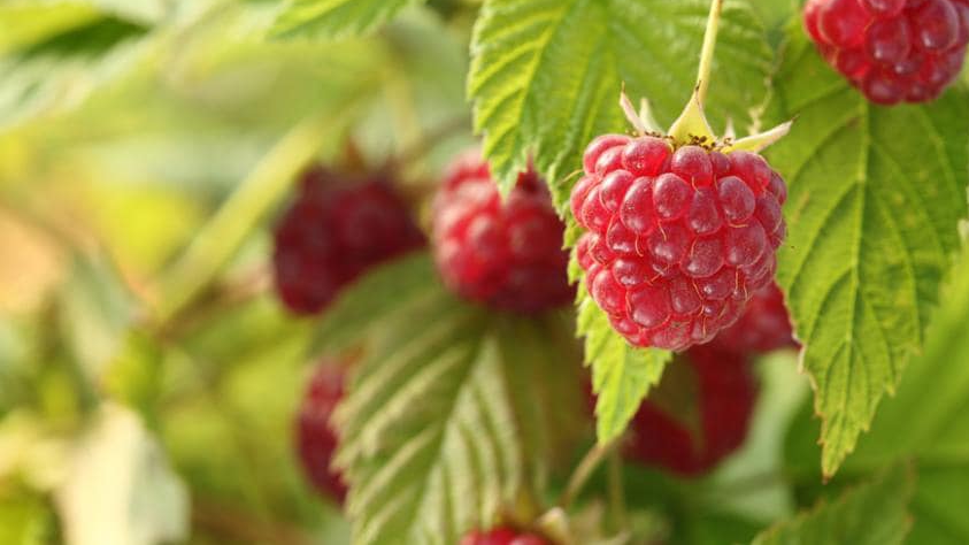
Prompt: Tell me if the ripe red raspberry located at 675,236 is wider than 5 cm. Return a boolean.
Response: False

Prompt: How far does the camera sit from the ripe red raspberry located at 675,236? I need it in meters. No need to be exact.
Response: I'd say 0.19 m.

